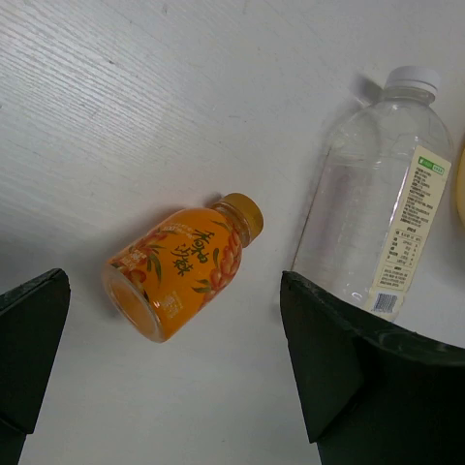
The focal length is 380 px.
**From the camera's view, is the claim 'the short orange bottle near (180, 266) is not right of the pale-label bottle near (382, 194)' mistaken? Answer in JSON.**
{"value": "no"}

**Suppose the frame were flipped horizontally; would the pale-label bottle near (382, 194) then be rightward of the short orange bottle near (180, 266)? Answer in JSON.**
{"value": "no"}

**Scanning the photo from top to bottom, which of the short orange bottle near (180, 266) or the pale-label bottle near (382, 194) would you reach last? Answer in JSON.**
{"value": "the short orange bottle"}

